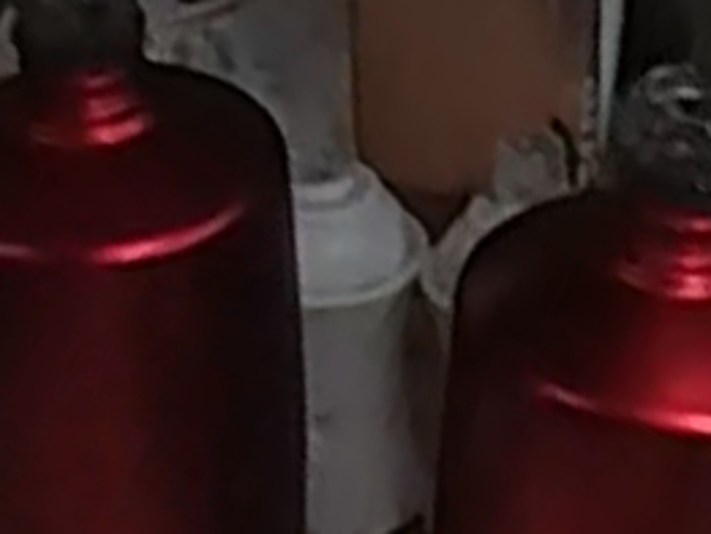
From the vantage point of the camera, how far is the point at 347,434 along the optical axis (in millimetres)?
572

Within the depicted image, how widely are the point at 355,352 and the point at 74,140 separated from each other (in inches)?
6.35

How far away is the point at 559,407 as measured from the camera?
0.382 metres

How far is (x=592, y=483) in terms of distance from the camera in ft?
1.250

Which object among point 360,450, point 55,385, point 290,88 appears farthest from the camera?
point 290,88

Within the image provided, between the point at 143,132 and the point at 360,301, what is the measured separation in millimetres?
147

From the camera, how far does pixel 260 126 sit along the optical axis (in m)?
0.425

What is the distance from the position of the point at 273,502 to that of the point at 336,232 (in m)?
0.092

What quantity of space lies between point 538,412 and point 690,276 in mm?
38

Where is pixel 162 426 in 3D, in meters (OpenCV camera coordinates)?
(-0.041, 0.034, 0.439)

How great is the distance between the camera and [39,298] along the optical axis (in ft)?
1.418

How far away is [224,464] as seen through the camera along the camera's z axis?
45.8cm

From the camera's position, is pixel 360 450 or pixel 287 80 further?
pixel 287 80

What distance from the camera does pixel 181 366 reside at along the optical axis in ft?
1.416

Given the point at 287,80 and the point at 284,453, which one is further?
the point at 287,80

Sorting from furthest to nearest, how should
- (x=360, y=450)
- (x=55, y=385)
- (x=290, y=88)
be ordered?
(x=290, y=88) > (x=360, y=450) > (x=55, y=385)

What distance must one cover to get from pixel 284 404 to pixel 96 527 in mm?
52

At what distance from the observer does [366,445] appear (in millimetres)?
580

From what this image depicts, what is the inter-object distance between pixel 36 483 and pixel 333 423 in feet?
0.376

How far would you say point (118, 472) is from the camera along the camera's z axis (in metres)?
0.452

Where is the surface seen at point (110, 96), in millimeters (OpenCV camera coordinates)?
(-49, -34, 411)

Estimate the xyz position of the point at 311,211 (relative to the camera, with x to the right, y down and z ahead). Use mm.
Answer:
(-11, -14, 533)
